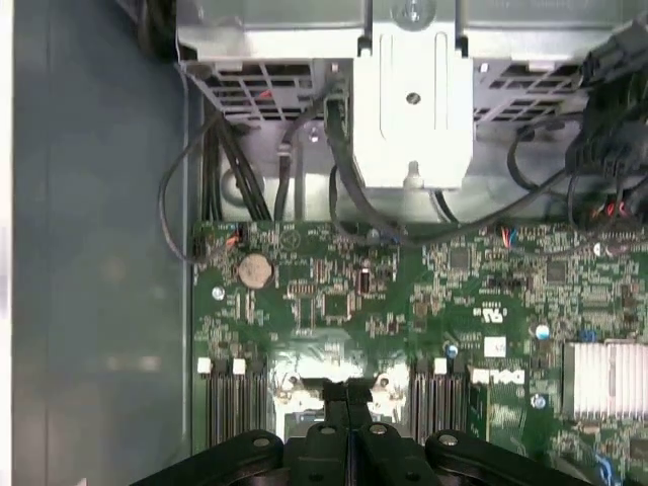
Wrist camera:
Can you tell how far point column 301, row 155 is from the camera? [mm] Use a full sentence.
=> In camera coordinates, point column 301, row 155 has a depth of 260 mm.
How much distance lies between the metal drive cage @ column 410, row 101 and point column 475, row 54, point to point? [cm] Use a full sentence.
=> The real-world distance between the metal drive cage @ column 410, row 101 and point column 475, row 54 is approximately 3 cm.
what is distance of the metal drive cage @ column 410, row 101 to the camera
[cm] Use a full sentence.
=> Looking through the camera, the metal drive cage @ column 410, row 101 is about 16 cm away.
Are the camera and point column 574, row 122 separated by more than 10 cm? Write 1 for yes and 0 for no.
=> 1
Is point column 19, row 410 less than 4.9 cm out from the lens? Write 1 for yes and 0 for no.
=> 0
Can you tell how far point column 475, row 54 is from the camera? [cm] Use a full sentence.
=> The distance from the camera to point column 475, row 54 is 16 cm.
